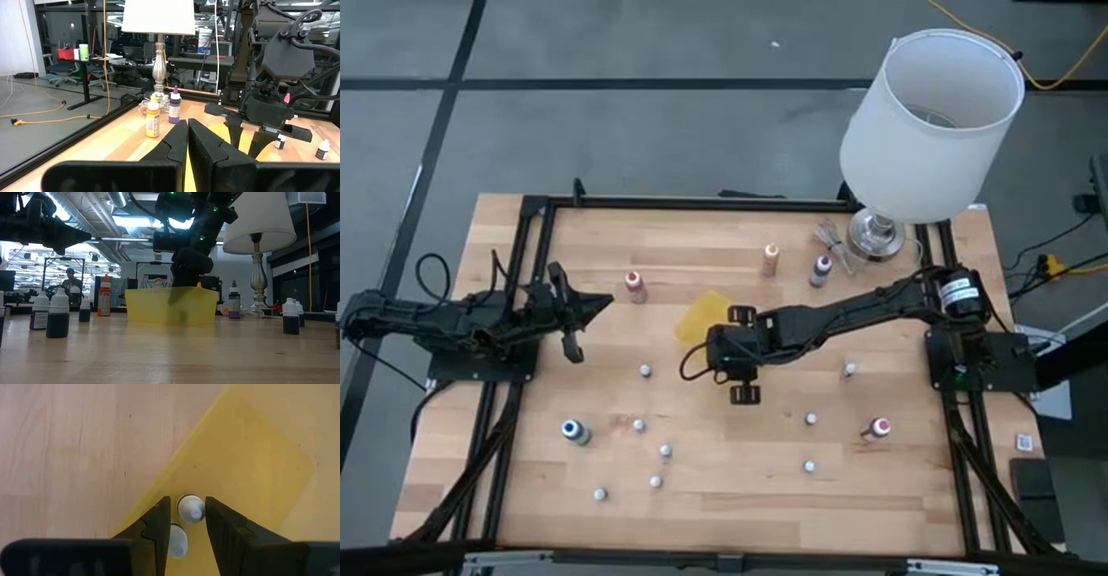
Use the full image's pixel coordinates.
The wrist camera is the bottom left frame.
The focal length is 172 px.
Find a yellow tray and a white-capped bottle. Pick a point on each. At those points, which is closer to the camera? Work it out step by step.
Yellow tray: pixel (250, 464), depth ≈ 15.0 cm
White-capped bottle: pixel (190, 508), depth ≈ 10.4 cm
Compare the depths: 10.4 < 15.0
Closer to the camera: white-capped bottle
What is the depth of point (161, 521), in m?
0.073
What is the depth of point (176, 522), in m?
0.139
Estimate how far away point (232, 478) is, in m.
0.148
